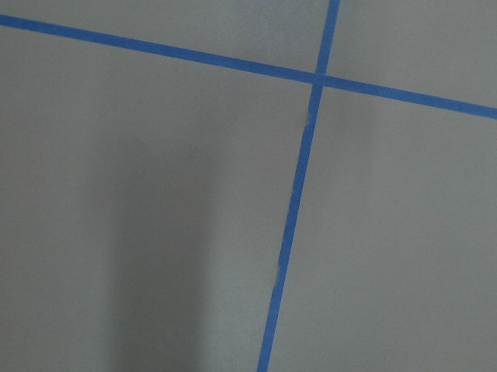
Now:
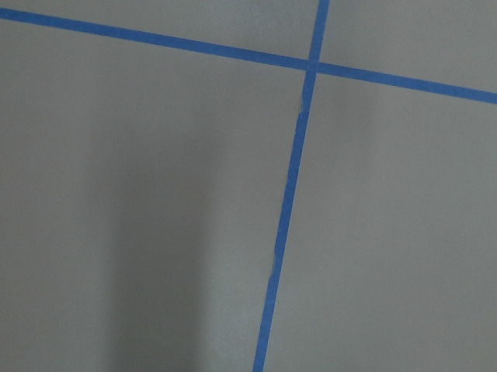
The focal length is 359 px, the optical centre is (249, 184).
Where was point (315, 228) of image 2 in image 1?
[319, 239]
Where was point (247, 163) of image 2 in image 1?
[253, 174]
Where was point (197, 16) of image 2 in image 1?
[206, 28]
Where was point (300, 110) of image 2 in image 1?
[307, 122]
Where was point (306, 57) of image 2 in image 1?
[313, 71]
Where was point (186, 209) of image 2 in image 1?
[192, 219]
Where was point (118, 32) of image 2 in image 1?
[127, 42]
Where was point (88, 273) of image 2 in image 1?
[94, 280]
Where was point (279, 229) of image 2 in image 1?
[284, 240]
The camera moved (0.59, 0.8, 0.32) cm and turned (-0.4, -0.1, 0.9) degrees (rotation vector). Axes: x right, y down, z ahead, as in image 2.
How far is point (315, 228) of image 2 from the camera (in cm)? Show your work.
Match in image 1: (319, 239)
Lens distortion: small
Corrected for the turn = (319, 239) rotated by (0.4, 0.1, -0.9) degrees = (320, 235)
Parallax in y = 235 − 228 = 7 px, too small to triangulate
Depth by eye ≈ 34.1 cm
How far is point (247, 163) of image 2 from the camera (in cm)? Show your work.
Match in image 1: (253, 174)
Lens distortion: small
Corrected for the turn = (253, 174) rotated by (0.4, 0.1, -0.9) degrees = (253, 171)
Parallax in y = 171 − 163 = 8 px, too small to triangulate
Depth by eye ≈ 33.8 cm
